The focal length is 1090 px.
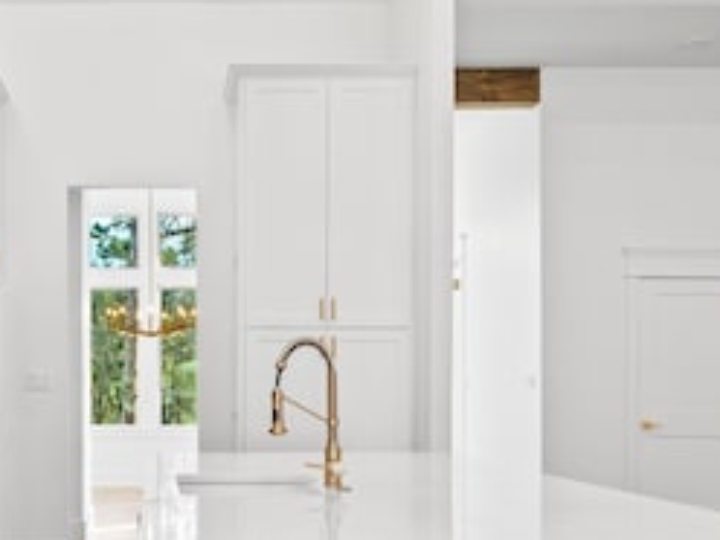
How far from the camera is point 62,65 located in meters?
6.40

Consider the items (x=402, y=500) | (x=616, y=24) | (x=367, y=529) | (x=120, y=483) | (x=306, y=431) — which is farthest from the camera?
(x=120, y=483)

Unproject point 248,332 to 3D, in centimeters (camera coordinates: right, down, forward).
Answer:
(-55, 31, 535)

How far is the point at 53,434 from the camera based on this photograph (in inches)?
239

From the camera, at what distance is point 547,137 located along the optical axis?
7947 mm

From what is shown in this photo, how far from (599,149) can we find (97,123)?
11.6 feet

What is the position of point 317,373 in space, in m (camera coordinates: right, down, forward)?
(-0.21, 0.51, 5.42)

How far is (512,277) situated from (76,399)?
3345mm

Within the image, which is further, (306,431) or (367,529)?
(306,431)

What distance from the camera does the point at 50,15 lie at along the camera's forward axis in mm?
6431

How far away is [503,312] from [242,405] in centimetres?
326

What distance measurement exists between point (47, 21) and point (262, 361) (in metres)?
2.61

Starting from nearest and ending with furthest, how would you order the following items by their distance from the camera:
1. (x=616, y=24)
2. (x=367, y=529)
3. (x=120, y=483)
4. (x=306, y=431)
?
(x=367, y=529)
(x=306, y=431)
(x=616, y=24)
(x=120, y=483)

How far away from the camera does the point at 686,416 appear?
26.0ft

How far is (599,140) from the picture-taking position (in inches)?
316

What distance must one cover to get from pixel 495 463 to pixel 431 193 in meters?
1.81

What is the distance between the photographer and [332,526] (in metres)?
2.07

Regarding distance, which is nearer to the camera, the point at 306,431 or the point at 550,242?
the point at 306,431

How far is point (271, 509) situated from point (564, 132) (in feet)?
19.7

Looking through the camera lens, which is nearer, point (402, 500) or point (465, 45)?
point (402, 500)

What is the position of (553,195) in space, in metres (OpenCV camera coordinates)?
(1.28, -0.48, 7.93)

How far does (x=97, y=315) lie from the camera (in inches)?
426

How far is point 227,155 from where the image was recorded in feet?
21.1
